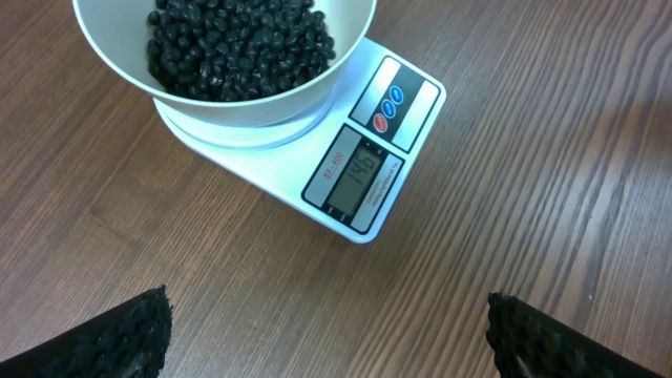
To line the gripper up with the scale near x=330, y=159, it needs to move 0.2 inches to the left.
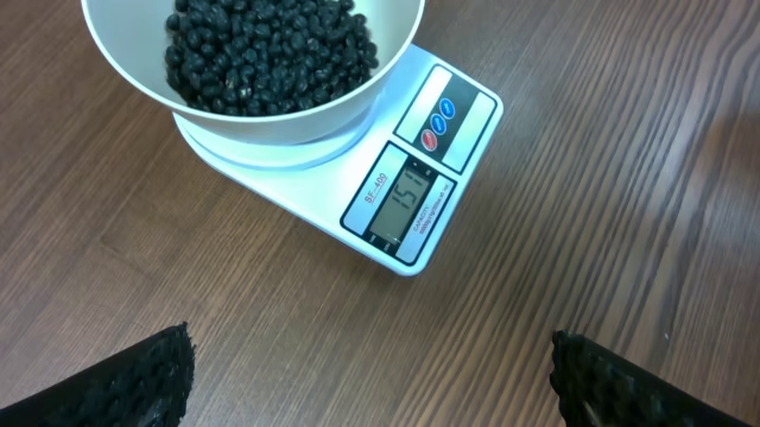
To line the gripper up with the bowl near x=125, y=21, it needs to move 5.1 inches to the left.
